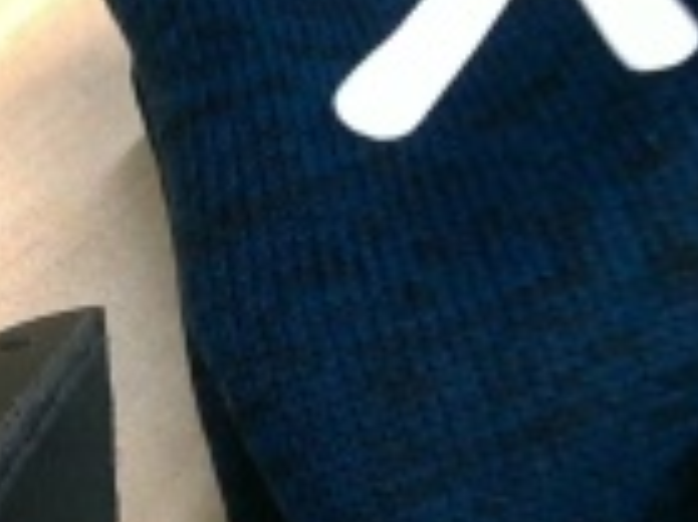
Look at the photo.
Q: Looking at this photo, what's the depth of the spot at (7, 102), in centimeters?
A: 15.7cm
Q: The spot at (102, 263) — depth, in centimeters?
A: 14.8cm
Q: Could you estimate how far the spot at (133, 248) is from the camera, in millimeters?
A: 149mm
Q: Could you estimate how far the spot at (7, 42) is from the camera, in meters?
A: 0.161m
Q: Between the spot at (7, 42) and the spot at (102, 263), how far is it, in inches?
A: 1.5in
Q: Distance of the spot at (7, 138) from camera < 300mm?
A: yes
